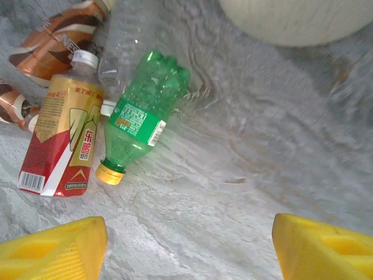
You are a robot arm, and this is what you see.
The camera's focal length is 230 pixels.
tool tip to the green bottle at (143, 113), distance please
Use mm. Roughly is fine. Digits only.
168
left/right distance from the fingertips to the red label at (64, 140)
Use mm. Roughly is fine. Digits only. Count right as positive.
-141
